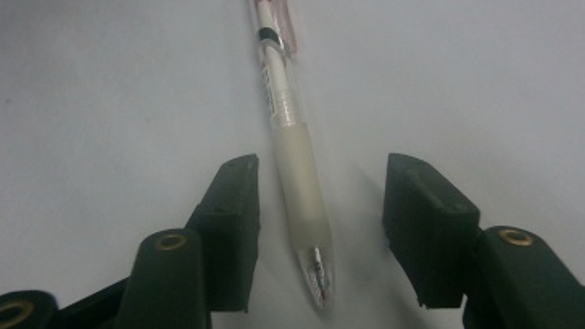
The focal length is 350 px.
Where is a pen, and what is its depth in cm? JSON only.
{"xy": [307, 212], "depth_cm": 10.1}
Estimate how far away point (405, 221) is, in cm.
8.4
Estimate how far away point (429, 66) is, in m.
0.132
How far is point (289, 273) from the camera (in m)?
0.101
